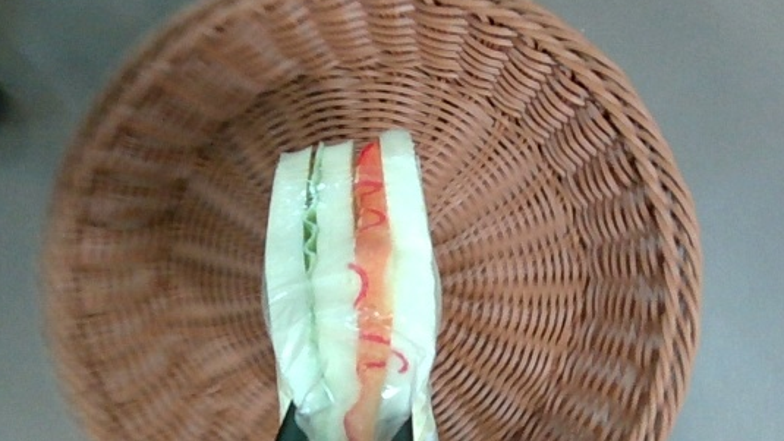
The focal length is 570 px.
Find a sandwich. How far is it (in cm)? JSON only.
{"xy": [352, 312], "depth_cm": 15.4}
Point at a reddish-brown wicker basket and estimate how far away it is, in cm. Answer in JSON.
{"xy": [566, 255], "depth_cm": 27.8}
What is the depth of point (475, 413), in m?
0.293
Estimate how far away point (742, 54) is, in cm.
27.9
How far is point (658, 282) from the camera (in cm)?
24.4
